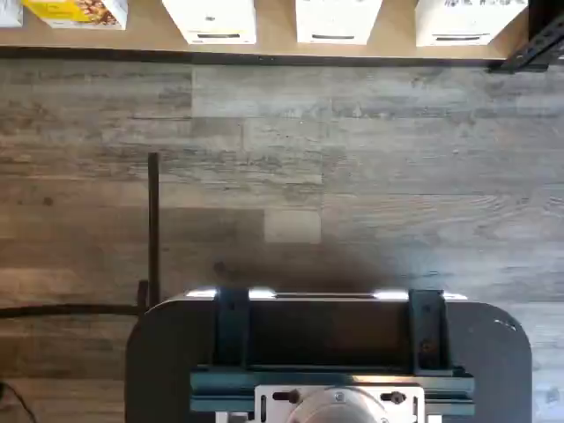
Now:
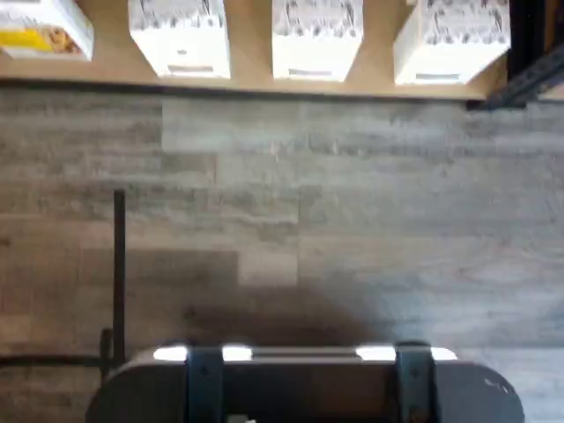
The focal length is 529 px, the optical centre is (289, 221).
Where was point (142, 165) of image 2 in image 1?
[174, 129]
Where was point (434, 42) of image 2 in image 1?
[453, 4]
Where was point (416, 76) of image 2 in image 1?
[437, 38]
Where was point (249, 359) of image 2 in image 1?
[273, 298]
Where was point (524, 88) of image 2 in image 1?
[544, 48]
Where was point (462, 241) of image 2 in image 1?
[481, 199]
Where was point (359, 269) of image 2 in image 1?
[380, 227]
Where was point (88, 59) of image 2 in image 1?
[122, 28]
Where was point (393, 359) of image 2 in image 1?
[406, 298]
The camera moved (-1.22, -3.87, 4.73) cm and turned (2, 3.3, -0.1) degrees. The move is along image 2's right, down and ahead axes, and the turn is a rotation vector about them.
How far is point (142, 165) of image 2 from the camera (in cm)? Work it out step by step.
Match in image 1: (174, 129)
Lens distortion: small
Corrected for the turn = (174, 129) rotated by (-2, -3.3, 0.1) degrees = (143, 147)
Parallax in y = 147 - 165 = -18 px
Pixels from centre = 147 - 221 = -74 px
Depth = (focal length * move down - pixels from centre * move ahead) / parallax = (529 * (-3.87) - (-74) * 4.73) / (-18) = (-2047.23 - (-350.02)) / (-18) = -1697.21 / (-18) = 94.3 cm
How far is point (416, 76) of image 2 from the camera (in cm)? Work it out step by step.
Match in image 1: (437, 38)
Lens distortion: small
Corrected for the turn = (437, 38) rotated by (-2, -3.3, 0.1) degrees = (403, 61)
Parallax in y = 61 - 76 = -15 px
Pixels from centre = 61 - 221 = -160 px
Depth = (focal length * move down - pixels from centre * move ahead) / parallax = (529 * (-3.87) - (-160) * 4.73) / (-15) = (-2047.23 - (-756.8)) / (-15) = -1290.43 / (-15) = 86.0 cm
